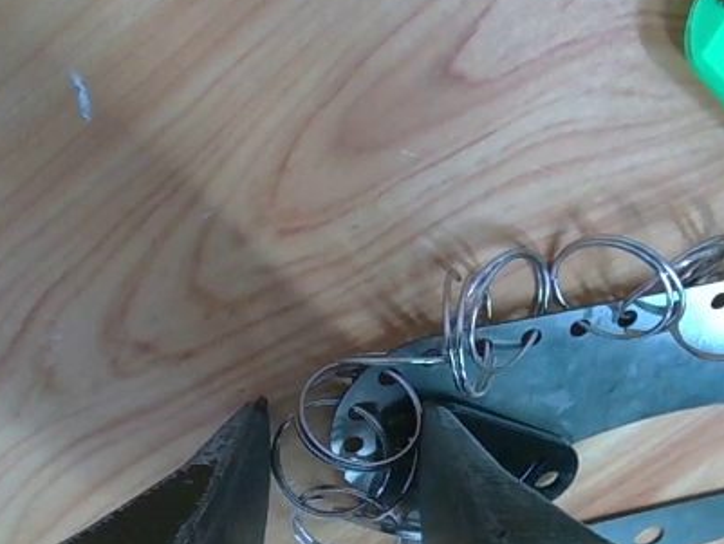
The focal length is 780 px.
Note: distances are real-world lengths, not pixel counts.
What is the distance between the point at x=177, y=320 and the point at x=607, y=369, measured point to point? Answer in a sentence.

Going straight from the point at x=177, y=320 to the point at x=607, y=369 covers 8.8 cm.

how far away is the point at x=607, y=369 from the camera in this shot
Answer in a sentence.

The distance from the camera to the point at x=607, y=369 is 16.1 cm.

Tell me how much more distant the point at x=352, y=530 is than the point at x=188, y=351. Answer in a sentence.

Taking the point at x=188, y=351 as the reference, the point at x=352, y=530 is farther away by 3.0 cm.

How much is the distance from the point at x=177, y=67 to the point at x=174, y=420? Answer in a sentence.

The estimated distance from the point at x=174, y=420 to the point at x=177, y=67 is 6.6 cm.

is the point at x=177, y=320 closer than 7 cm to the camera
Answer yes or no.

No

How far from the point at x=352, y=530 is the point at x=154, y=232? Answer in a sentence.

Between the point at x=154, y=232 and the point at x=352, y=530, the distance is 8.3 cm.

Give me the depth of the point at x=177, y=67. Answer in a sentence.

The depth of the point at x=177, y=67 is 11.9 cm.

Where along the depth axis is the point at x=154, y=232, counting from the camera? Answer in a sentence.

The camera depth at the point at x=154, y=232 is 13.0 cm.

